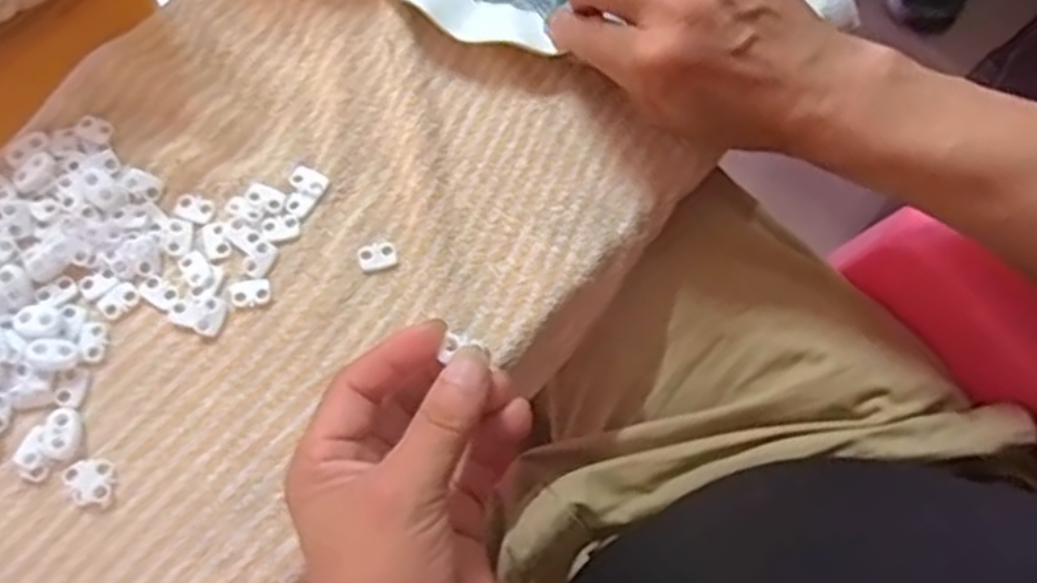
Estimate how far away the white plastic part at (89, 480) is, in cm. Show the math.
Endpoints: (62, 479), (116, 479)
Physical size ~ 2.3 cm
Size in the image = 116 - 62 = 54 px
Focal length ~ 840 px
Distance = focal length * physical size / size in the image = 840 * 2.3 / 54 = 35.8 cm
